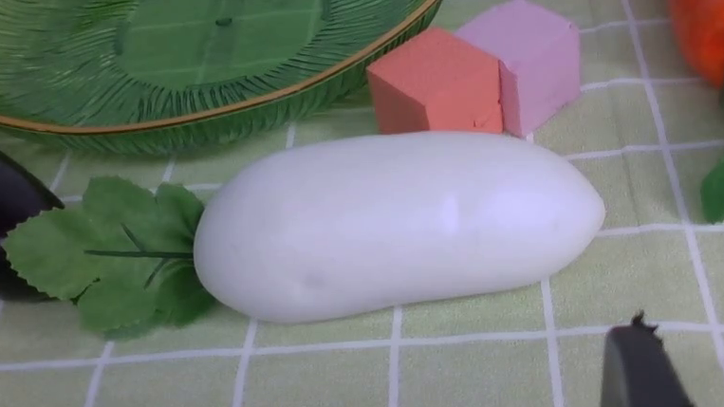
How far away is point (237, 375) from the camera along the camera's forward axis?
0.271 meters

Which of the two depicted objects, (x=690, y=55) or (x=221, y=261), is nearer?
(x=221, y=261)

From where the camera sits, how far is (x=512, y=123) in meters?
0.321

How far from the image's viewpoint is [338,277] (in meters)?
0.249

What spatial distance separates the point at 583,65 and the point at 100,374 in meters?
0.216

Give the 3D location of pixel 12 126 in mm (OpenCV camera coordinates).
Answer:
(-129, -29, 324)

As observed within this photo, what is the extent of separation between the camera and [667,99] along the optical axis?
0.324 meters

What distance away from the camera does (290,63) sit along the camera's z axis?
0.383 meters

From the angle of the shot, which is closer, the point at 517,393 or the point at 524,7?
the point at 517,393

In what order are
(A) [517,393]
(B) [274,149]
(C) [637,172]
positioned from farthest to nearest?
(B) [274,149] > (C) [637,172] > (A) [517,393]

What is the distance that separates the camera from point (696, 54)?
311 mm

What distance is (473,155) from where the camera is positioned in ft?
0.837

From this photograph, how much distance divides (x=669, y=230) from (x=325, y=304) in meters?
0.115

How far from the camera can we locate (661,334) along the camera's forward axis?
0.252 m

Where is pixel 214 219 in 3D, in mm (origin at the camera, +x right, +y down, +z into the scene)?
(-45, 5, 265)

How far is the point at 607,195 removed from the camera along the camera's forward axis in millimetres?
295

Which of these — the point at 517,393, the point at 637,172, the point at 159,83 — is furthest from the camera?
the point at 159,83

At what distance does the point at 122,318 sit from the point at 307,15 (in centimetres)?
19.4

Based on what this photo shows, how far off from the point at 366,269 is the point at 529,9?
13.6 centimetres

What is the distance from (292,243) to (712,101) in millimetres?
173

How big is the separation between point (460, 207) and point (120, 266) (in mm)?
108

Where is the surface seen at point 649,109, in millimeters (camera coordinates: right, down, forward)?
(109, -36, 321)

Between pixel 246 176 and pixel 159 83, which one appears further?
pixel 159 83
